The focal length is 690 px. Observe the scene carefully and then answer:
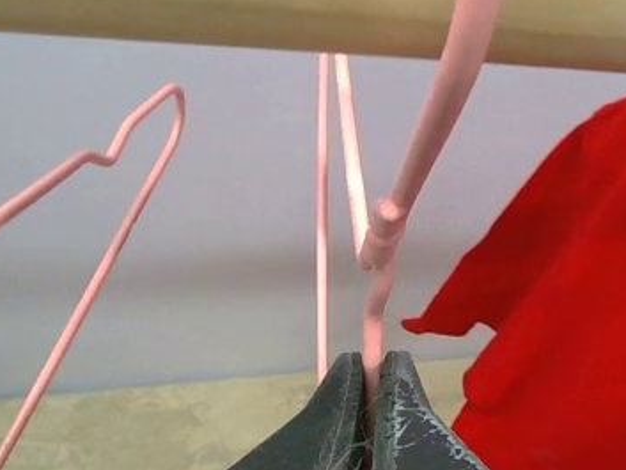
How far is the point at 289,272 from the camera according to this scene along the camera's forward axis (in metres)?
0.607

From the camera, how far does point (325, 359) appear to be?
0.689 meters

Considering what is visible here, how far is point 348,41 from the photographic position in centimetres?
8.6

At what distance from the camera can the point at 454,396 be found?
2.285ft

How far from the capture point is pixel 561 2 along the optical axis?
83 mm

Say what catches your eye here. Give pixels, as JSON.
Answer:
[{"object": "bare pink wire hanger", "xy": [451, 86]}]

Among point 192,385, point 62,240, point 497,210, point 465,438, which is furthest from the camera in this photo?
point 192,385

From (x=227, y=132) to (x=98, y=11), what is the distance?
423mm

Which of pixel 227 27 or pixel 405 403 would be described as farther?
pixel 405 403

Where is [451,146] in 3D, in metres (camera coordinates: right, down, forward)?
(0.109, -0.070, 0.534)

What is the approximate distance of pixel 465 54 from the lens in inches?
3.34

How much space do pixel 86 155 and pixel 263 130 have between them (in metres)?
0.118

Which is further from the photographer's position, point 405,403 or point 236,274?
point 236,274

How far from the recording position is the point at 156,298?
60.6cm

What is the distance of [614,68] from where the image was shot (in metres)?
0.094

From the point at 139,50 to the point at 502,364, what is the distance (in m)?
0.301

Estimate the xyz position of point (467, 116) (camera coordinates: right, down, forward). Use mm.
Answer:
(117, -90, 516)

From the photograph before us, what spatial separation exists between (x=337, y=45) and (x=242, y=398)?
24.36 inches
